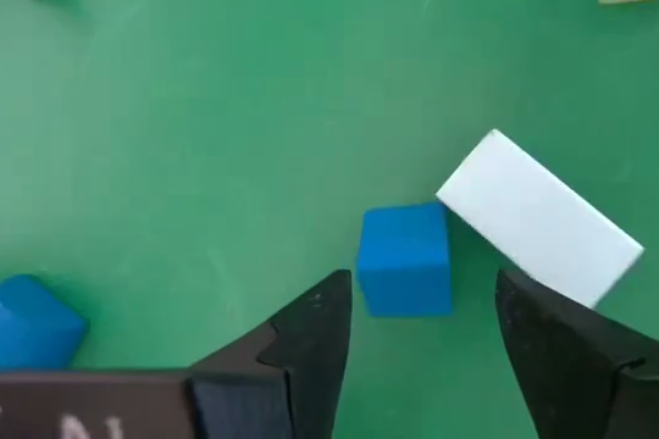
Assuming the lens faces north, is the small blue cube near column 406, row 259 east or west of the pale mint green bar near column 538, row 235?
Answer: West.
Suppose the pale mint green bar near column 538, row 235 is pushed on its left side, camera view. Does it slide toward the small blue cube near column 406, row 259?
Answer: No.
